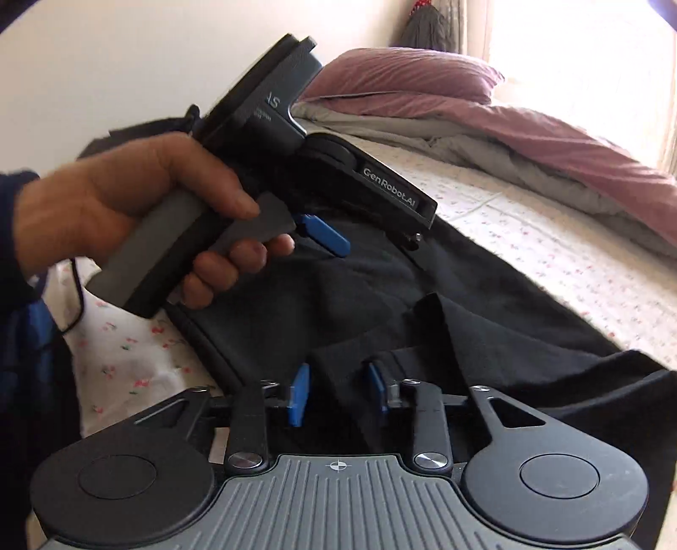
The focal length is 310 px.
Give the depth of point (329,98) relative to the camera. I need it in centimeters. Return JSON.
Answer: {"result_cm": 90.9}
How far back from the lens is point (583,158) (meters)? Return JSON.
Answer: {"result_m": 0.498}
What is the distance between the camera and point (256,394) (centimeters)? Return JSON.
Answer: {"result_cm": 8.5}
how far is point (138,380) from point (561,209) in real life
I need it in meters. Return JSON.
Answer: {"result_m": 0.738}
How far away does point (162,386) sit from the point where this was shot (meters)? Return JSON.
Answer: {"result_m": 0.165}
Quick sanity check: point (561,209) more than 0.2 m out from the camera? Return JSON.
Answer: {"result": true}
